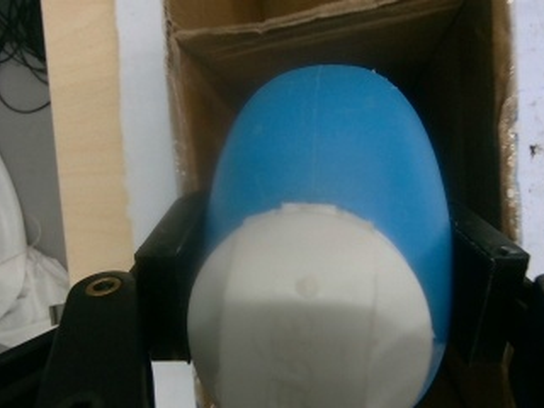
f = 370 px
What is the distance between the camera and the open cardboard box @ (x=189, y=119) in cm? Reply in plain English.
The depth is 11.9 centimetres.
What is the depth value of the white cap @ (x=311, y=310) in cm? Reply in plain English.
Approximately 5.9 centimetres.
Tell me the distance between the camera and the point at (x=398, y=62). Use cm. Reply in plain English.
I'd say 15.0 centimetres.
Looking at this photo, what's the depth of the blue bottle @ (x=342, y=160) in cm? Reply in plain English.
I'd estimate 7.3 centimetres.
